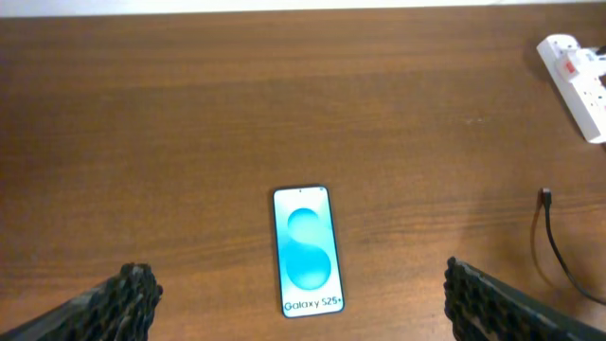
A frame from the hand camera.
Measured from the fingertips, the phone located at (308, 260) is 31 cm away.
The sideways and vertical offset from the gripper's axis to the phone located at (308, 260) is 1 cm to the right and 20 cm down.
